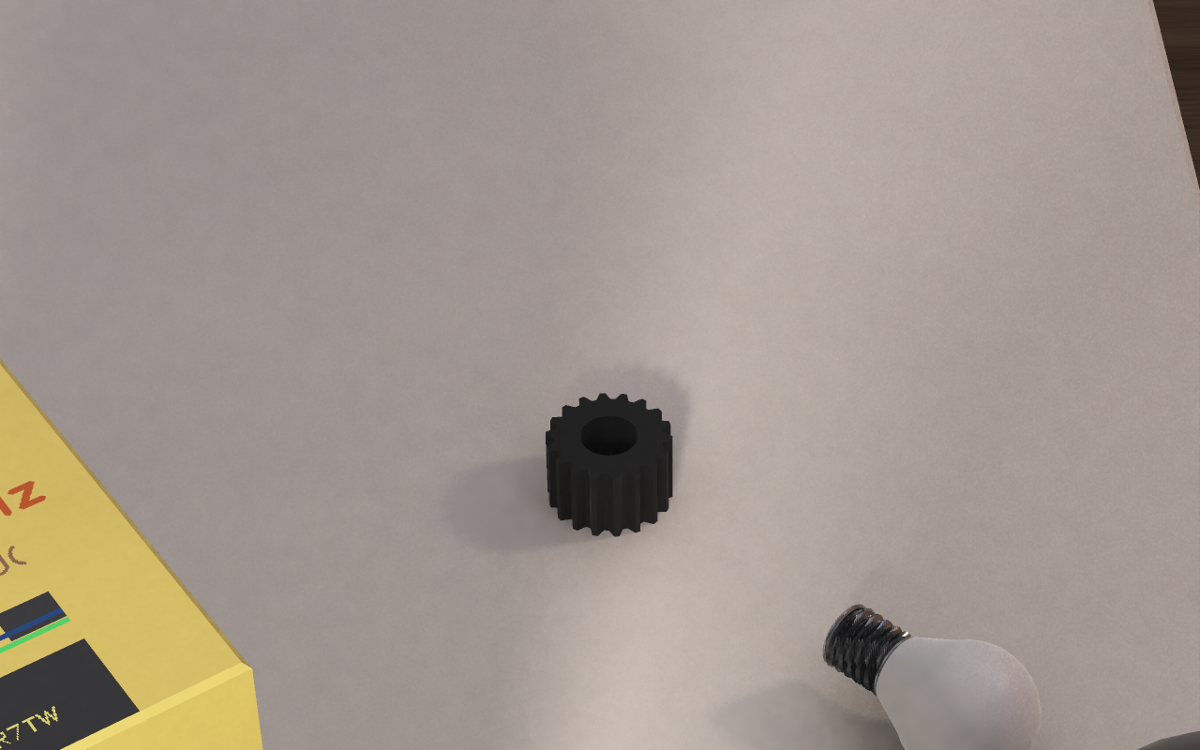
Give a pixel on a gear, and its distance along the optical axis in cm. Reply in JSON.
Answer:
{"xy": [609, 464], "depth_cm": 65.0}

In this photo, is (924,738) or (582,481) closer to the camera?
(924,738)

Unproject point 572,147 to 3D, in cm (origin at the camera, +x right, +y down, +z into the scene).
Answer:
(-0.7, -5.4, 75.6)

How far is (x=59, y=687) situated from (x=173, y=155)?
0.42m

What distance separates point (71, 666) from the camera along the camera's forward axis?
1.140ft

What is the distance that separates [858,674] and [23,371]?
0.21 m

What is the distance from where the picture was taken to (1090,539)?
655 millimetres

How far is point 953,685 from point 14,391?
256 millimetres

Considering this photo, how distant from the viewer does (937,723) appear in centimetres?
59.0

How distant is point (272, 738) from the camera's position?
2.028 ft

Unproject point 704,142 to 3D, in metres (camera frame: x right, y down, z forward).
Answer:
(0.025, -0.056, 0.757)

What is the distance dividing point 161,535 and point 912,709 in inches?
6.57

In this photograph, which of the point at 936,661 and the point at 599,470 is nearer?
the point at 936,661

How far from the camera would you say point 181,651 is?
0.35m

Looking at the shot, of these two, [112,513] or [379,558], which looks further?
[379,558]

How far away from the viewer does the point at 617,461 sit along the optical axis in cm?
65.1

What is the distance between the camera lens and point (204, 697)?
34.6cm

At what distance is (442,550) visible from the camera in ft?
2.15
